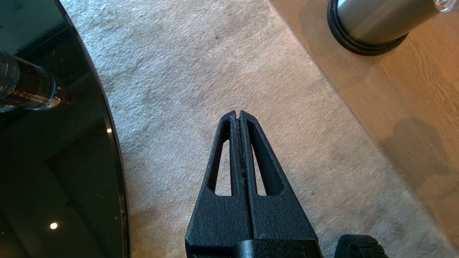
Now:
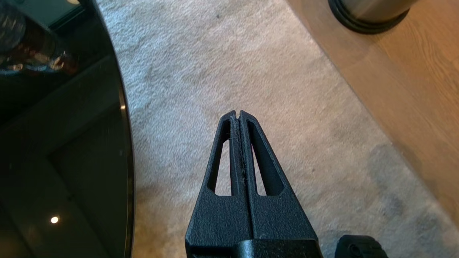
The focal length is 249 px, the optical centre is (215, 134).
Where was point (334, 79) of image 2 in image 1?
[334, 101]
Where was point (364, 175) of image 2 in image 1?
[364, 199]
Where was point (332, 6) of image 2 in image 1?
[332, 28]
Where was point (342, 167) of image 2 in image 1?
[342, 191]
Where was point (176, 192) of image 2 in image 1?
[175, 216]
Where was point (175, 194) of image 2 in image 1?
[173, 218]
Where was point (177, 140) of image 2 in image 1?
[176, 163]
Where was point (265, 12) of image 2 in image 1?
[265, 33]
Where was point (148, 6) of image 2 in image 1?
[147, 27]
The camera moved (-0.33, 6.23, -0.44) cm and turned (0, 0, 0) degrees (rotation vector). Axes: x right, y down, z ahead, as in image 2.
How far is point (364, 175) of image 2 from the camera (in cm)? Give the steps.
In image 1: (364, 199)
Lens distortion: small
Corrected for the turn = (364, 199) rotated by (0, 0, 0) degrees = (364, 199)
Disparity in y = 199 - 175 = 24 px
Pixels from centre = 199 - 134 = 65 px
Depth = (focal length * move down - pixels from centre * move ahead) / disparity = (249 * 6.23 - 65 * (-0.44)) / 24 = (1551.27 - (-28.6)) / 24 = 1579.87 / 24 = 65.8 cm
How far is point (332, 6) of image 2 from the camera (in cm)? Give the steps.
In image 1: (332, 28)
Lens distortion: small
Corrected for the turn = (332, 28) rotated by (0, 0, 0) degrees = (332, 28)
Disparity in y = 28 - 6 = 22 px
Pixels from centre = 28 - 134 = -106 px
Depth = (focal length * move down - pixels from centre * move ahead) / disparity = (249 * 6.23 - (-106) * (-0.44)) / 22 = (1551.27 - 46.64) / 22 = 1504.63 / 22 = 68.4 cm
